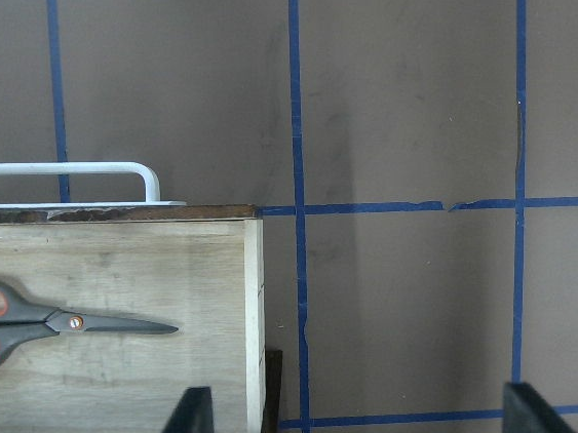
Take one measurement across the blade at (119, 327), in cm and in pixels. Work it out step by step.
Real size ≈ 9.7 cm
Endpoints: (48, 320), (171, 333)
Size in the image = √((171 - 48)² + (333 - 320)²) = 124 px
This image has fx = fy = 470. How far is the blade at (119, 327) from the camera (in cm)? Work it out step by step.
Distance = focal length · real size / size in the image = 470 · 9.7 / 124 = 36.8 cm
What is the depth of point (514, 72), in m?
0.503
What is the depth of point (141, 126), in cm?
49.2
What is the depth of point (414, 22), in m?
0.494
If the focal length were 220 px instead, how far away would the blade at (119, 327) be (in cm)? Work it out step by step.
Distance = focal length · real size / size in the image = 220 · 9.7 / 124 = 17.2 cm
